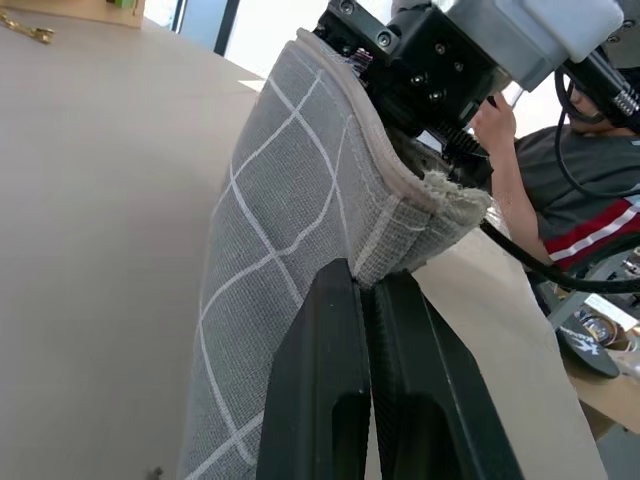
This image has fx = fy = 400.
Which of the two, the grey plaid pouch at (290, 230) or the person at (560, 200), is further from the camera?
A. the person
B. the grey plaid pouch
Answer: A
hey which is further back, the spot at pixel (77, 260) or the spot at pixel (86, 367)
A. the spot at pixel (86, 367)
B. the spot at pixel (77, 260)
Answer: B
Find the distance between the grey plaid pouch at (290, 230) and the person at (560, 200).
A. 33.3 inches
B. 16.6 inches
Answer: A
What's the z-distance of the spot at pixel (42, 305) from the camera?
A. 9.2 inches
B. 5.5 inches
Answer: B
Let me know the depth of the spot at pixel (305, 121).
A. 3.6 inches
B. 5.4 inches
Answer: B
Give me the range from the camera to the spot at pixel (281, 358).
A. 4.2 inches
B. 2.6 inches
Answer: B
